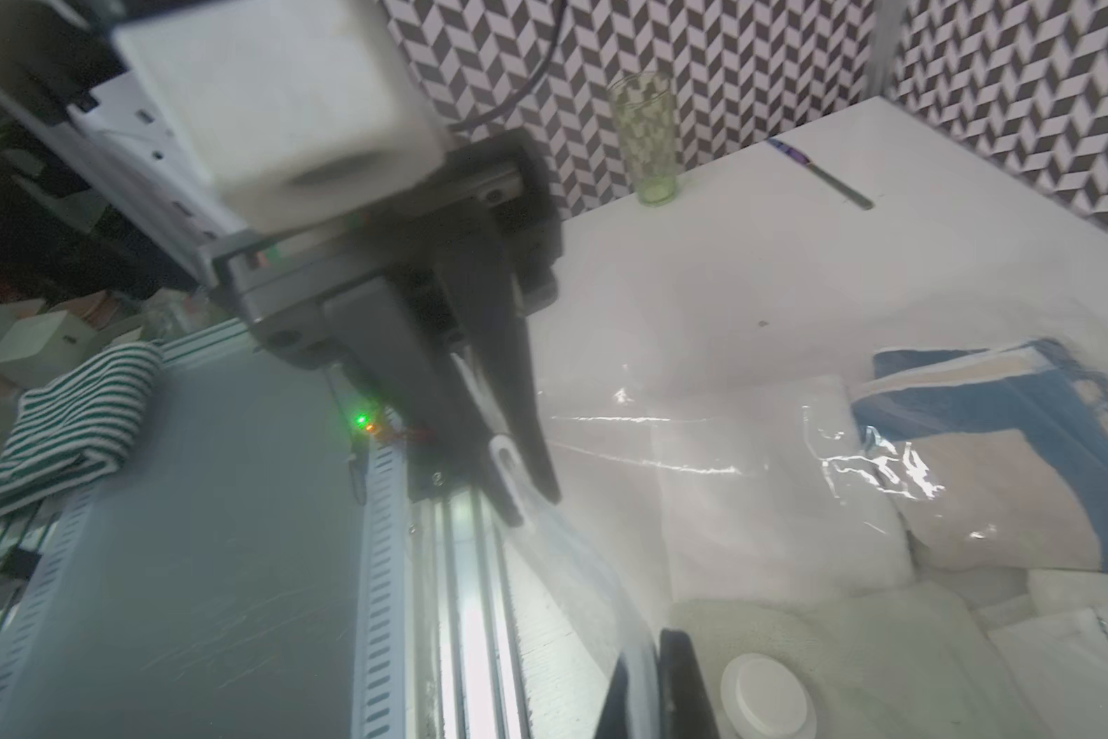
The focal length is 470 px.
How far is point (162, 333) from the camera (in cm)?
71.0
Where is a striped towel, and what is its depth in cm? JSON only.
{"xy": [78, 419], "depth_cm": 56.7}
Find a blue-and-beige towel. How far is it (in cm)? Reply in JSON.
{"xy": [1016, 483], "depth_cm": 33.4}
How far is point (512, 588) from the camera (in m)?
0.39
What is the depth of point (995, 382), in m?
0.39
